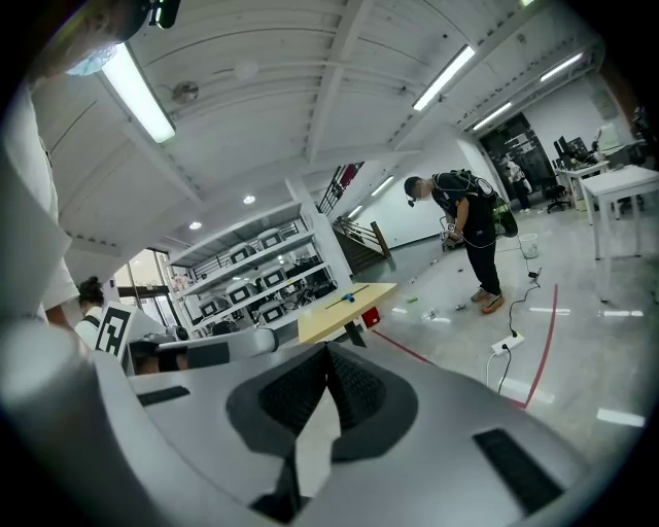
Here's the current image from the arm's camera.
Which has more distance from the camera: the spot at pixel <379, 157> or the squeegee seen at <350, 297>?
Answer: The spot at pixel <379, 157>.
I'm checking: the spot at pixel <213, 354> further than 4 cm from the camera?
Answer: Yep.
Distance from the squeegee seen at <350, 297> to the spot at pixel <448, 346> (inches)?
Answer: 37.5 in.
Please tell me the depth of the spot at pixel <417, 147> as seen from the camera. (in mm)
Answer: 3231 mm.
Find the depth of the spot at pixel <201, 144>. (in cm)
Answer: 126.4 cm.
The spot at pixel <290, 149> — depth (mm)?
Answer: 2143 mm.
